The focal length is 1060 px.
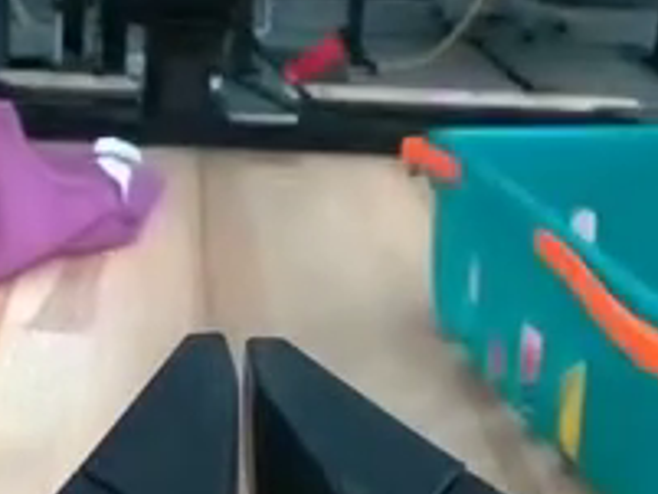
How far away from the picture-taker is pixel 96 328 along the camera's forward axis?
498 millimetres

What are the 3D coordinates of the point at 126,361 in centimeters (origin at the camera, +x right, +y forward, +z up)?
(-9.2, 47.2, -5.1)

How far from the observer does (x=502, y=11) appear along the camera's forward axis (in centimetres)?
528.6

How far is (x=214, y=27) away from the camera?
72.0 cm

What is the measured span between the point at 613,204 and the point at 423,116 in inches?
11.52

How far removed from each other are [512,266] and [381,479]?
1.201 feet

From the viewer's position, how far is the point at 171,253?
58.8 cm

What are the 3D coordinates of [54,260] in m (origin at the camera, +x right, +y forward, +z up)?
(-0.149, 0.561, -0.007)

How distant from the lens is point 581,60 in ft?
16.457

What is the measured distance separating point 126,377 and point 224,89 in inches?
14.53

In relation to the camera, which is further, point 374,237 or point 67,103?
point 67,103

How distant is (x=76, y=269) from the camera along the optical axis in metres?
0.556

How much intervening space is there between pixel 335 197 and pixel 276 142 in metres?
0.095

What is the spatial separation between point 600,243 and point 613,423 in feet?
0.633

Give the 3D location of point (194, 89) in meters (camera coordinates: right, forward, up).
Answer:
(-0.097, 0.751, 0.113)

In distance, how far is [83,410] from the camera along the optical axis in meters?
0.432

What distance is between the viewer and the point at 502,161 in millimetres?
560

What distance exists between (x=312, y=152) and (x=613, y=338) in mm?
441

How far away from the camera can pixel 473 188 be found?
45.4 cm
